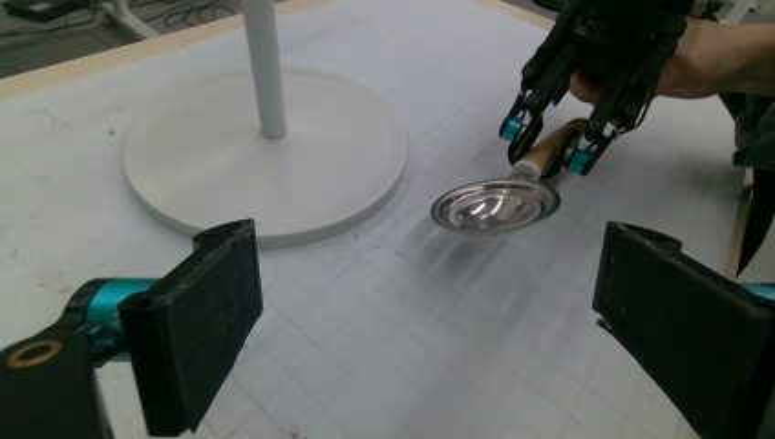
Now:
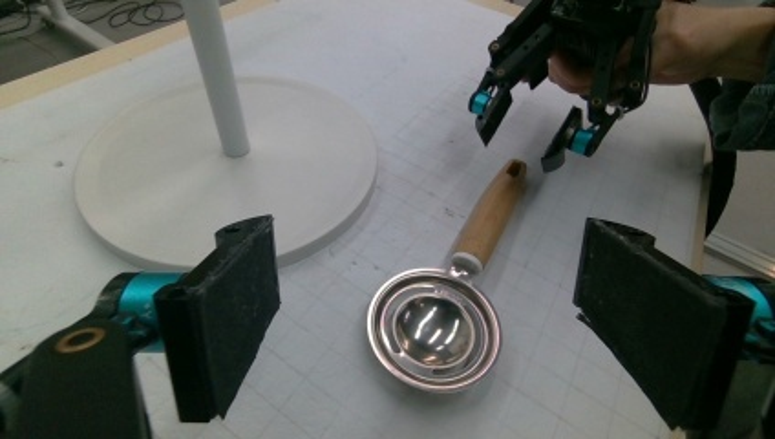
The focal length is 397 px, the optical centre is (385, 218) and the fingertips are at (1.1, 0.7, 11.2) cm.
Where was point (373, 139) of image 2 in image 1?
[405, 135]
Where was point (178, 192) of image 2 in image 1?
[216, 166]
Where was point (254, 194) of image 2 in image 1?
[287, 175]
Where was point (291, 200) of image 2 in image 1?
[321, 183]
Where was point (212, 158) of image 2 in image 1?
[251, 138]
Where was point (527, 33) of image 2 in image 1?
[555, 55]
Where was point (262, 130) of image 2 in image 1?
[300, 117]
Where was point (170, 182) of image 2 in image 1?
[210, 156]
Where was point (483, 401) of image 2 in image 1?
[493, 391]
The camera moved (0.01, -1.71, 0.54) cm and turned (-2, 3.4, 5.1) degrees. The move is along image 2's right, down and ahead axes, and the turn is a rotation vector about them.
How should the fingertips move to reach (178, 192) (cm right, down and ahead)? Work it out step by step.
Match in image 1: (216, 166)
Lens distortion: small
Corrected for the turn = (216, 166) rotated by (2, -3.4, -5.1) degrees = (182, 167)
Shift in y = 167 - 192 = -25 px
Pixels from centre = 167 - 218 = -51 px
Depth = (focal length * move down - pixels from centre * move ahead) / shift = (397 * (-1.71) - (-51) * 0.54) / (-25) = (-678.87 - (-27.54)) / (-25) = -651.33 / (-25) = 26.1 cm
Right of the camera = (x - centre x) * depth / focal length = (178 - 385) * 26.1 / 397 = -13.6 cm
Down from the camera = (y - centre y) * depth / focal length = (192 - 218) * 26.1 / 397 = -1.7 cm
From the fingertips = (right, down, depth) - fingertips = (-13.6, -1.7, 26.1) - (1.1, 0.7, 11.2) = (-14.7, -2.4, 14.9) cm
Between the fingers? no
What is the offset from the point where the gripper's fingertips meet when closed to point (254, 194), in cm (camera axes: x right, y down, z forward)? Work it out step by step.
Match in image 1: (287, 175)
Lens distortion: small
Corrected for the turn = (287, 175) rotated by (2, -3.4, -5.1) degrees = (257, 170)
Shift in y = 170 - 194 = -24 px
Pixels from centre = 170 - 218 = -48 px
Depth = (focal length * move down - pixels from centre * move ahead) / shift = (397 * (-1.71) - (-48) * 0.54) / (-24) = (-678.87 - (-25.92)) / (-24) = -652.95 / (-24) = 27.2 cm
Right of the camera = (x - centre x) * depth / focal length = (254 - 385) * 27.2 / 397 = -9.0 cm
Down from the camera = (y - centre y) * depth / focal length = (194 - 218) * 27.2 / 397 = -1.6 cm
From the fingertips = (right, down, depth) - fingertips = (-9.0, -1.6, 27.2) - (1.1, 0.7, 11.2) = (-10.1, -2.3, 16.0) cm
Between the fingers? no
